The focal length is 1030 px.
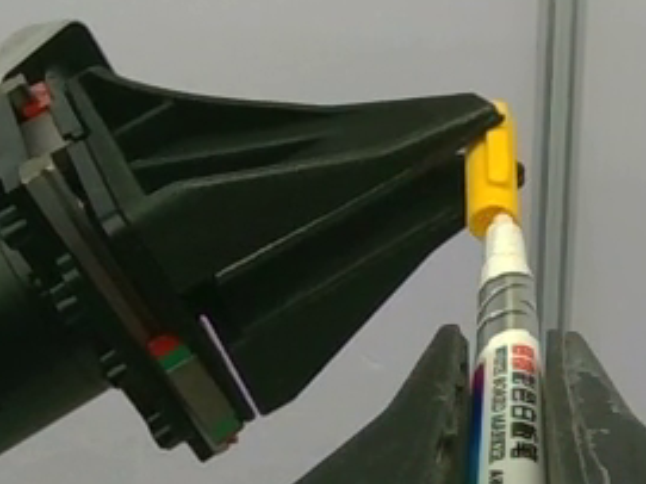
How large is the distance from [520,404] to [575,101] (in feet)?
2.664

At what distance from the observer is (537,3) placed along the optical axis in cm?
87.8

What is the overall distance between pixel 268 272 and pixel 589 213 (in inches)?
27.94

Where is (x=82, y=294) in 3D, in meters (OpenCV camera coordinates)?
(-0.048, 0.011, 0.226)

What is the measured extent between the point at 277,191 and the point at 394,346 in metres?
0.622

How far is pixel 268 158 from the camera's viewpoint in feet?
0.804

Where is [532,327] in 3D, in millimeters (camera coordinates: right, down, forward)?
(32, 13, 156)

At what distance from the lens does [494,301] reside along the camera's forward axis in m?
0.164

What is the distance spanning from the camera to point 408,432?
0.343 feet

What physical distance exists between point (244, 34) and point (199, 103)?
52.3 cm

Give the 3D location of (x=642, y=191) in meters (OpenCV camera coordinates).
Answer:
(0.273, -0.043, 0.849)

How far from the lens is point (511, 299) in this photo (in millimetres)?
164

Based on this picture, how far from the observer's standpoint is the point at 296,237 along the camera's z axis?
0.742 feet

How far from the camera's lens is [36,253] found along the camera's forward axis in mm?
224

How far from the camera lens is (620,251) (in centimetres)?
87.1

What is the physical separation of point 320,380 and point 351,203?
1.911 feet

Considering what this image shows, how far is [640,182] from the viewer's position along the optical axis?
848 mm

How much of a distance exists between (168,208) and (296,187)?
1.05 inches
